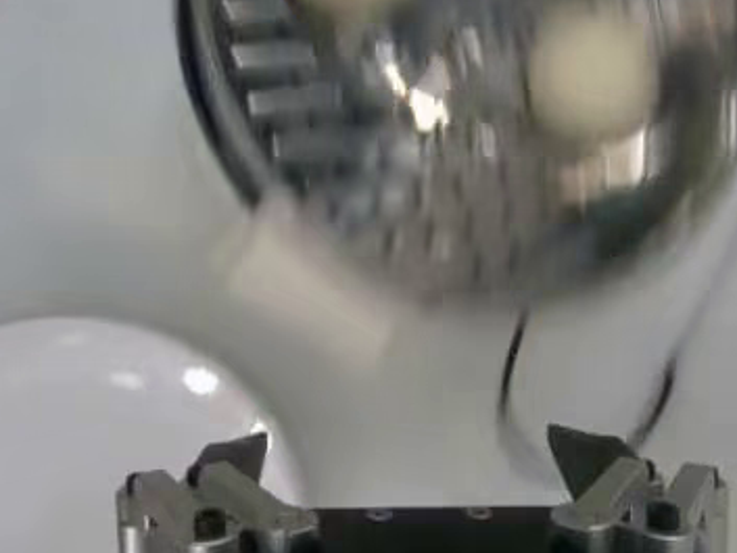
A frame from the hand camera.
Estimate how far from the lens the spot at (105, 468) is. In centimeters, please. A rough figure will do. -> It's roughly 46 centimeters from the lens.
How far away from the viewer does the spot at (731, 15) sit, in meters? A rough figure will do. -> I'd say 0.37 meters.
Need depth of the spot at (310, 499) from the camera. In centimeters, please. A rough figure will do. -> The camera is 51 centimeters from the spot at (310, 499).
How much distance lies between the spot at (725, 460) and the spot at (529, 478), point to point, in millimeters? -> Around 198 millimeters.
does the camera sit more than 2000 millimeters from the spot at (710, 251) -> Nope
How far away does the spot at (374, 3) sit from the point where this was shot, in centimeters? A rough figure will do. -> I'd estimate 35 centimeters.
